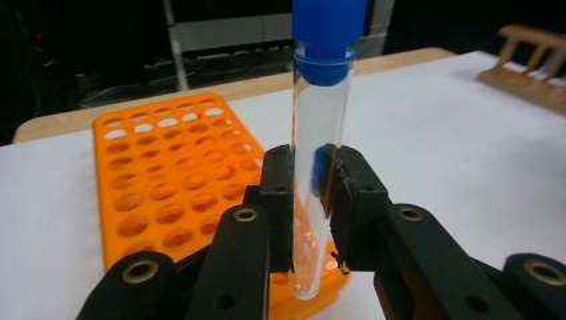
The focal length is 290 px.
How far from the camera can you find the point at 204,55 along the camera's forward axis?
208.0 cm

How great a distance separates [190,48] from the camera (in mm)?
1624

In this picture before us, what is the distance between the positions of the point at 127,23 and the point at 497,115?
152.1 cm

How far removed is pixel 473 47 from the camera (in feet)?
3.666

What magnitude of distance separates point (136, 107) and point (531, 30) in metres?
0.548

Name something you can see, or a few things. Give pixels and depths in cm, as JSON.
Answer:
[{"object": "orange tube rack", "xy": [166, 180], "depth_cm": 21.2}, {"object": "blue cap", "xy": [325, 67], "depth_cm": 5.7}]

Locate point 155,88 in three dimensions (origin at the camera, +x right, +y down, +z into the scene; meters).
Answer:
(-0.785, -0.443, 1.775)

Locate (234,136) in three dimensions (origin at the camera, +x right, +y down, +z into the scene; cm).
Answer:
(-4.4, -2.1, 26.0)

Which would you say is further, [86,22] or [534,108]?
[86,22]

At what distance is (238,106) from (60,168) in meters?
0.210

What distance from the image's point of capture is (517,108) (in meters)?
0.414

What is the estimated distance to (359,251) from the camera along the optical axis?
0.069 metres

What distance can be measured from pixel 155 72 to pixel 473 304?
7.183 feet

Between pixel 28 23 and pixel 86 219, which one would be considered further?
pixel 28 23

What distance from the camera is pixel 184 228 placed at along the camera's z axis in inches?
7.11

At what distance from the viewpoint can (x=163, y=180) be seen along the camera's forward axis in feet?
0.696

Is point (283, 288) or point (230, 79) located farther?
point (230, 79)

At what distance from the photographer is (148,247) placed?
6.68 inches
